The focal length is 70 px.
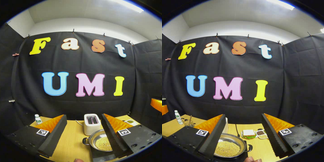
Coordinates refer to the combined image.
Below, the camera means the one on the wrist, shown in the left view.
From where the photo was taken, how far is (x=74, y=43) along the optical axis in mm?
877

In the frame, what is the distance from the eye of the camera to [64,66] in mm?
848

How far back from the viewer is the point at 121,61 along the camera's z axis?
938mm

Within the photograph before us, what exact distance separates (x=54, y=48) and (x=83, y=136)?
1.182 m

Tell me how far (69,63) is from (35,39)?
80.9cm

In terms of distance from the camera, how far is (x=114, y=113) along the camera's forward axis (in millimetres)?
881

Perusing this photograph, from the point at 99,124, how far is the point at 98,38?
1.232 m

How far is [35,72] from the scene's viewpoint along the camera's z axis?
80.2cm

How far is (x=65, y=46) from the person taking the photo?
0.862 m

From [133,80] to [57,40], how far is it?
4.516ft

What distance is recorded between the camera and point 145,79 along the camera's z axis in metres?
0.764

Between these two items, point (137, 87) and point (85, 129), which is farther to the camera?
point (137, 87)

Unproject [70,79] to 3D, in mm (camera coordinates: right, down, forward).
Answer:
(-128, -14, 854)

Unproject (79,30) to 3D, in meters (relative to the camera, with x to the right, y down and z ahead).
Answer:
(-0.034, -0.940, 0.907)

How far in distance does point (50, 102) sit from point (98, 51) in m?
1.000

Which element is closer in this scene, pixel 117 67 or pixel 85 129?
pixel 85 129

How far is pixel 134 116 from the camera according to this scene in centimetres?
75.1

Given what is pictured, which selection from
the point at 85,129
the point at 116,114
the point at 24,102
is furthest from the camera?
the point at 116,114

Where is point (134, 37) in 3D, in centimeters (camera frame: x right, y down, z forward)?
(125.2, -118.4, 103.6)

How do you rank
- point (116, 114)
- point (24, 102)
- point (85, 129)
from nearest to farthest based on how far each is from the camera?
point (85, 129) → point (24, 102) → point (116, 114)

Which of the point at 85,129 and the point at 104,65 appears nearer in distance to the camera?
the point at 85,129

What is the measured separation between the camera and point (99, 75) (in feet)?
2.900

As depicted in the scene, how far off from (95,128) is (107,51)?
3.470 ft
